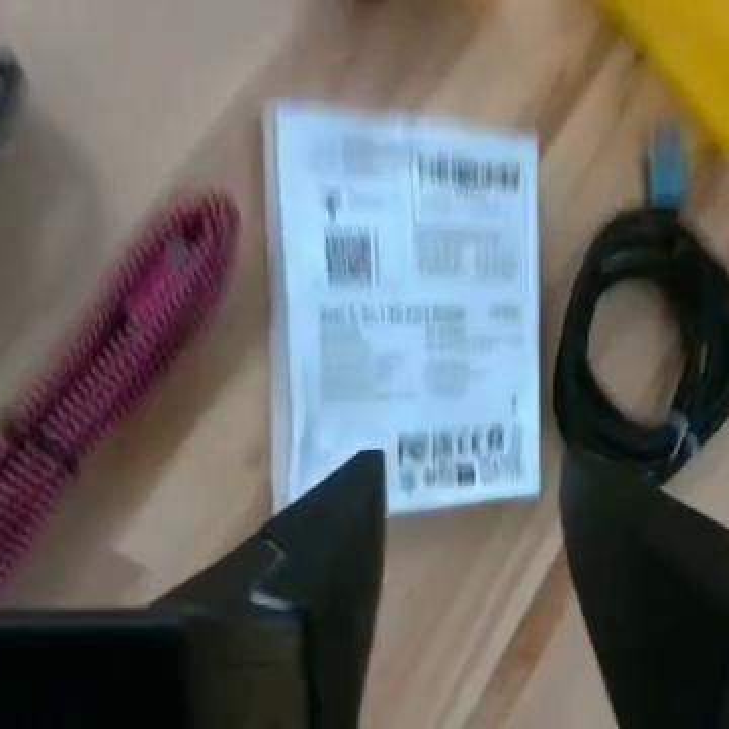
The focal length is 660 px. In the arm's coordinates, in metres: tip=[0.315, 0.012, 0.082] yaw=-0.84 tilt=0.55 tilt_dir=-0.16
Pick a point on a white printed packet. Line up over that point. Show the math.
White printed packet: pixel (401, 304)
Going straight down, the gripper lands at: (324, 432)
Error right in the picture ≈ 0.025 m
Error up in the picture ≈ 0.038 m
Picture right, in the arm's axes = (cos(yaw), sin(yaw)) = (cos(-0.84), sin(-0.84)) = (0.667, -0.745)
Picture up, in the arm's axes = (-sin(yaw), cos(yaw)) = (0.745, 0.667)
Move = error right × picture right + error up × picture up = 0.025 × (0.667, -0.745) + 0.038 × (0.745, 0.667) = (0.045, 0.007) m
Goal = tip + move = (0.315, 0.012) + (0.045, 0.007) = (0.360, 0.019) m
Length of the move = √(0.045² + 0.007²) = 0.046 m
Lined up to begin with (within 0.02 m)? 0.046 ≥ 0.02, so no
